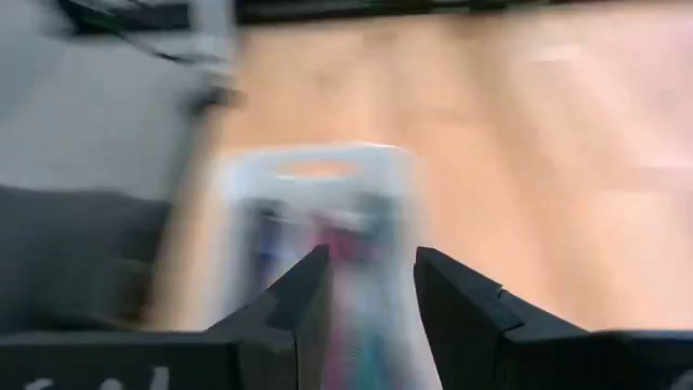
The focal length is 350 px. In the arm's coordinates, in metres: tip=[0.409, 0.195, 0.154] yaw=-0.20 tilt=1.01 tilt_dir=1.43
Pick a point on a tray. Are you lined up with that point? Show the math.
Tray: pixel (314, 178)
Where the gripper would land if it went straight down: (382, 368)
Gap right in the image ≈ -0.047 m
Gap up in the image ≈ 0.140 m
Image right, in the arm's axes = (cos(yaw), sin(yaw)) = (cos(-0.20), sin(-0.20)) = (0.980, -0.199)
Image up, in the arm's axes = (-sin(yaw), cos(yaw)) = (0.199, 0.980)
Move = gap right * image right + gap up * image up = -0.047 * (0.980, -0.199) + 0.140 * (0.199, 0.980) = (-0.018, 0.147) m
Goal = tip + move = (0.409, 0.195) + (-0.018, 0.147) = (0.391, 0.342) m
Length of the move = sqrt((-0.018)^2 + 0.147^2) = 0.148 m
Lined up (within 0.02 m)? 0.148 >= 0.02, so no
